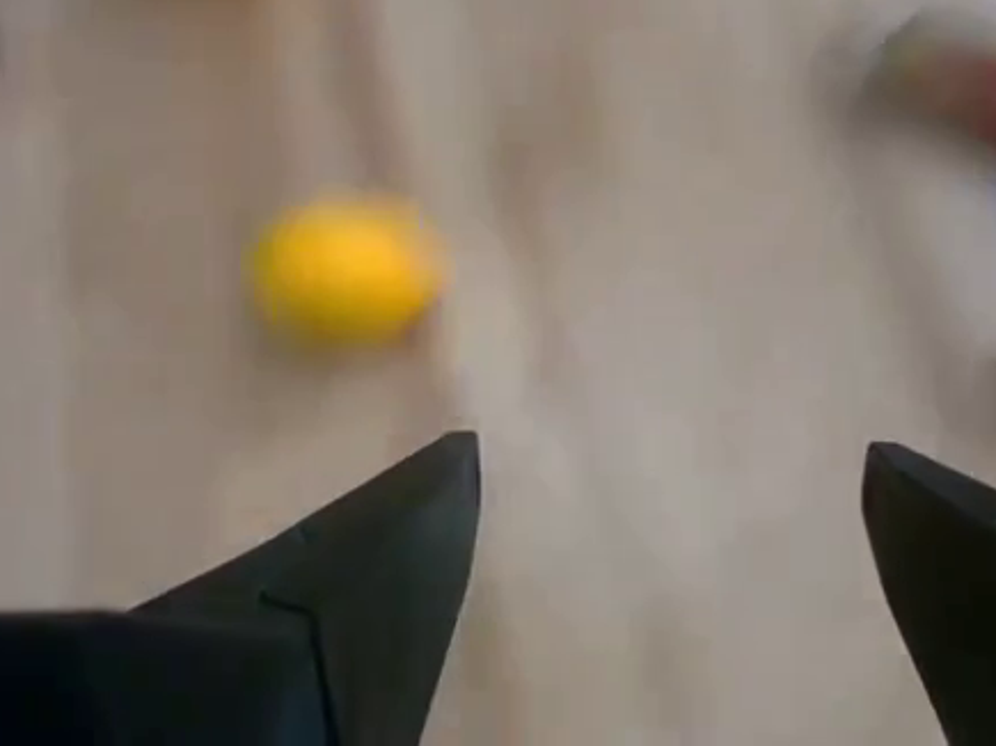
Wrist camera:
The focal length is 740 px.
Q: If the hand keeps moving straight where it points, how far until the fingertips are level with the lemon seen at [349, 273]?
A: ~16.0 centimeters
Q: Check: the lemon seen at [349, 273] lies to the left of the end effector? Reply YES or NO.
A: YES
